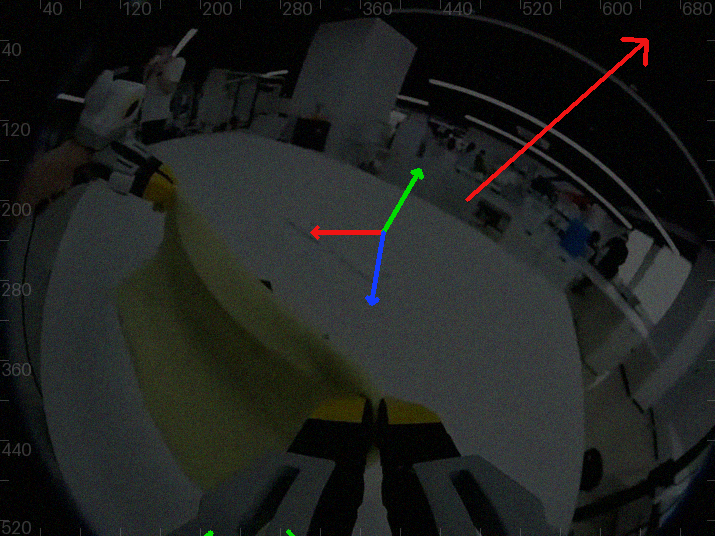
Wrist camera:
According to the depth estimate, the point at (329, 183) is 68.0 cm from the camera.
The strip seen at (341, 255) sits 40.2 cm from the camera.
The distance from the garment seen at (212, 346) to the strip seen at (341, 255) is 26.7 cm.
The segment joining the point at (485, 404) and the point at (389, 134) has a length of 270.8 cm.
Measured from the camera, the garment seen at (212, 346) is 17.8 cm away.
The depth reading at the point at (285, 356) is 13.1 cm.
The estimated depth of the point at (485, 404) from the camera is 24.7 cm.
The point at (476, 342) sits 33.2 cm from the camera.
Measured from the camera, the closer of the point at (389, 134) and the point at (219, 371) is the point at (219, 371).
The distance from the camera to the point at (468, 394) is 25.5 cm.
